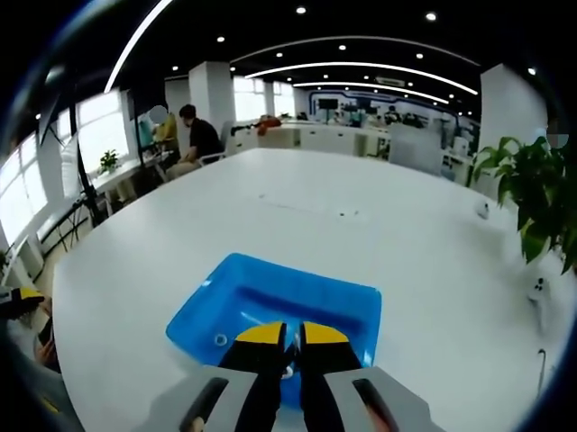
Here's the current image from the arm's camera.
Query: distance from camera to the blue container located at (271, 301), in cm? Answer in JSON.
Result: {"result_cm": 21.1}
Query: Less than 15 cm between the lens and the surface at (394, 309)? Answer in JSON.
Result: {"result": false}
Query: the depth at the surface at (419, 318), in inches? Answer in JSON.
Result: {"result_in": 6.9}
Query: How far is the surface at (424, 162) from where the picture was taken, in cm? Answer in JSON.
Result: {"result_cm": 110.5}
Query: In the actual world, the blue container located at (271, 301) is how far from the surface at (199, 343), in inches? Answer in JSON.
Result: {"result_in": 3.8}
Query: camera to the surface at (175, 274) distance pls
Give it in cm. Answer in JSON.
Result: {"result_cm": 25.1}
